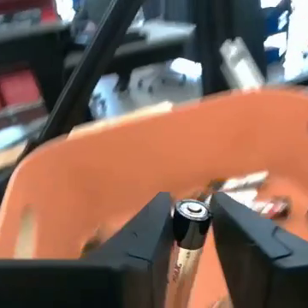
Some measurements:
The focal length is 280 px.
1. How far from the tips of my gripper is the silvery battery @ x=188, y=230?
0.021m
